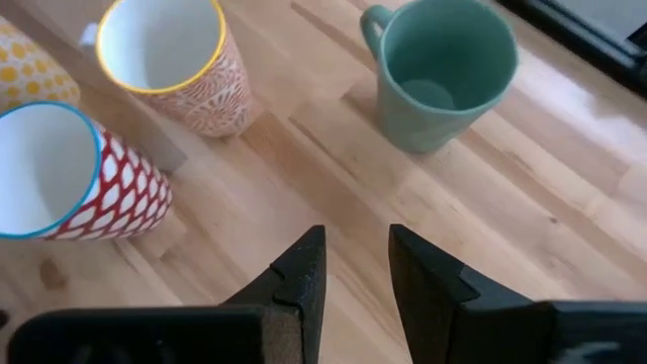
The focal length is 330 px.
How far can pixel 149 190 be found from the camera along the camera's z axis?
0.805 ft

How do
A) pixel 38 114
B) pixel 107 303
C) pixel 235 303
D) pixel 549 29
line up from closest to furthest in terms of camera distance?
pixel 235 303 < pixel 38 114 < pixel 107 303 < pixel 549 29

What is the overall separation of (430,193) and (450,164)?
0.03 m

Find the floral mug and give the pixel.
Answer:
[182,66]

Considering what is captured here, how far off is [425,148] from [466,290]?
224mm

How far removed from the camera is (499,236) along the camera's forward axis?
0.27 meters

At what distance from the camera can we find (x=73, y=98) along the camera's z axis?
0.32m

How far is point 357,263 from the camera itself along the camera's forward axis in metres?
0.27

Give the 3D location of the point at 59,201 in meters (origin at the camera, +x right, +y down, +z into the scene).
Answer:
(-0.189, 0.013, 0.227)

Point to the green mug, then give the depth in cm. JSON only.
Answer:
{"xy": [445, 71], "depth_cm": 27.7}

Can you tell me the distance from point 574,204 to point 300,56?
28.0 cm

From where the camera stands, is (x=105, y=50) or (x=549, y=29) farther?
(x=549, y=29)

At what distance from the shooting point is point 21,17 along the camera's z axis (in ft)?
1.15

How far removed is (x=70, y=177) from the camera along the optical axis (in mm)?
221

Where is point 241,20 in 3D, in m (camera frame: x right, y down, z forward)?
(-0.091, -0.166, 0.336)

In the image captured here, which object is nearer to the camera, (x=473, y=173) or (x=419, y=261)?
(x=419, y=261)

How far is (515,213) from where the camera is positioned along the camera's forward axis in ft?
0.91

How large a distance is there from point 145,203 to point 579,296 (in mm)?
345

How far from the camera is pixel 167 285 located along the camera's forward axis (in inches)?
10.88
